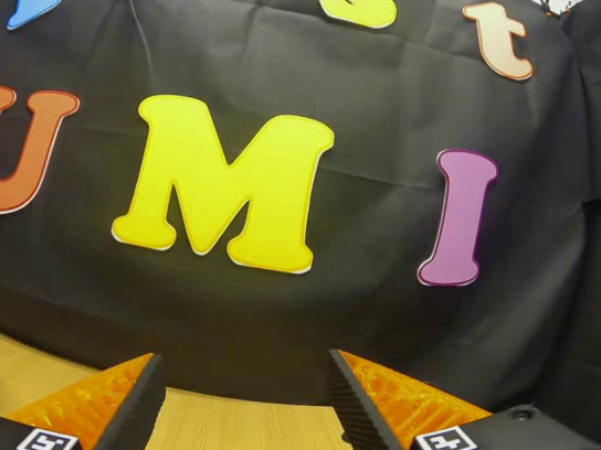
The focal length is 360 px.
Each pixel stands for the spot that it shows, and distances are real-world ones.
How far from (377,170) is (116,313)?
0.65 metres

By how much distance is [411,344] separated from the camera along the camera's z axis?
77.3 centimetres

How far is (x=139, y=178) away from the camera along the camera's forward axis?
629 millimetres

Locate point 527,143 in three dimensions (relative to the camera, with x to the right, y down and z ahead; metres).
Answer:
(0.608, -0.224, 0.761)

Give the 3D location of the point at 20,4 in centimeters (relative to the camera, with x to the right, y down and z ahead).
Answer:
(-73.0, -67.2, 52.5)

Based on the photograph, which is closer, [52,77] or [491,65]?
[52,77]

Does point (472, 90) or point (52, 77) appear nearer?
point (52, 77)

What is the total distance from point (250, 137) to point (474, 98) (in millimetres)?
572

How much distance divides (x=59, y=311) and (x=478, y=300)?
0.98 metres

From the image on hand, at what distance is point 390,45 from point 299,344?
2.720 ft

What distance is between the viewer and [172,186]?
0.65 meters

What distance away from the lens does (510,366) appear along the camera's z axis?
2.642 ft

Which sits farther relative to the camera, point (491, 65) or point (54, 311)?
point (491, 65)

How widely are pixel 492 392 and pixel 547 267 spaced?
0.43m

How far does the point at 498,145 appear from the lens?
75.2 cm

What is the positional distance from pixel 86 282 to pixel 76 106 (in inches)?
16.98

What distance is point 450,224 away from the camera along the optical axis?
73.6 centimetres

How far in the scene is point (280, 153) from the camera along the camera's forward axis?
2.252ft

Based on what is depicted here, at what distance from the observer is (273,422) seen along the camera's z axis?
658 mm

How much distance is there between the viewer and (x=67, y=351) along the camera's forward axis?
2.108 feet

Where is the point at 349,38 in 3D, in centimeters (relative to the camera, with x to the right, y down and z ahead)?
(13.5, -50.8, 73.3)
